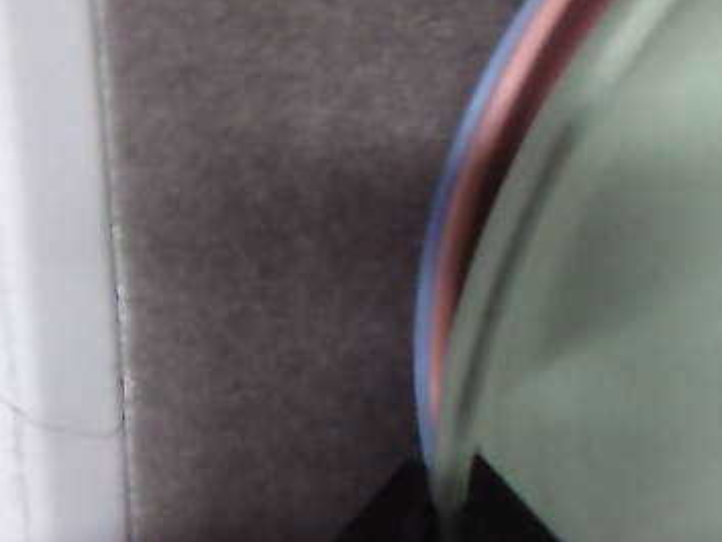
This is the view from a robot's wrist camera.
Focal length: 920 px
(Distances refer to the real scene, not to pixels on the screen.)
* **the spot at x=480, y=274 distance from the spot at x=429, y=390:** 19 millimeters.
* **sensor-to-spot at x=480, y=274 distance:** 138 millimeters.
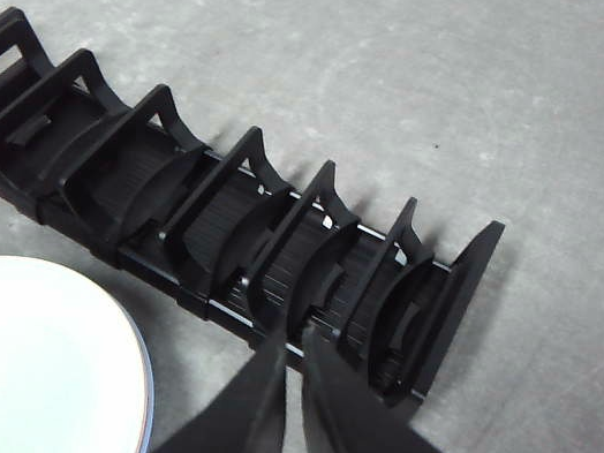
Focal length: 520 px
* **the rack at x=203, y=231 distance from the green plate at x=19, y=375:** 146 millimeters.
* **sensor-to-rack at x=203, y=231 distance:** 367 millimeters.
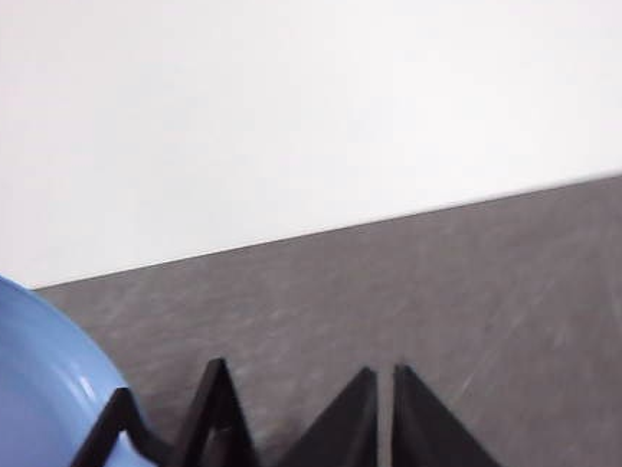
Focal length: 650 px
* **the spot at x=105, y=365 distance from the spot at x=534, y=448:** 238 millimeters.
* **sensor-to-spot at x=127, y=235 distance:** 752 millimeters.
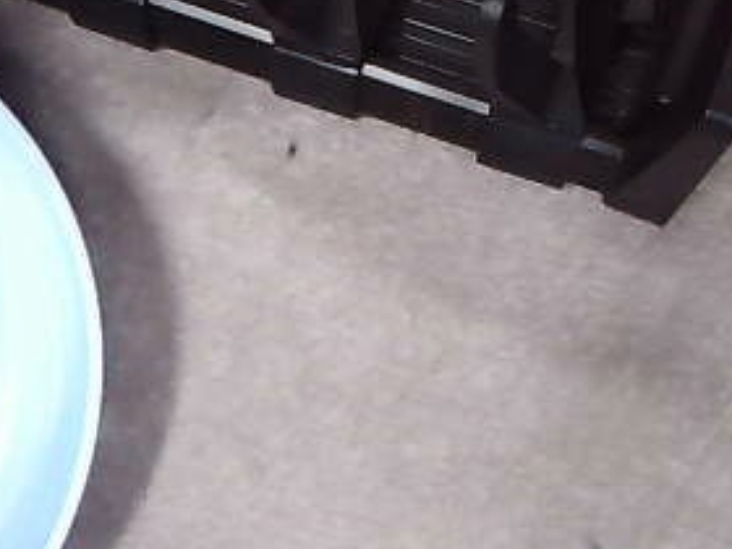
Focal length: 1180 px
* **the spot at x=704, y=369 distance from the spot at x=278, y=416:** 107 millimeters.
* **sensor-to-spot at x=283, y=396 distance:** 302 millimeters.
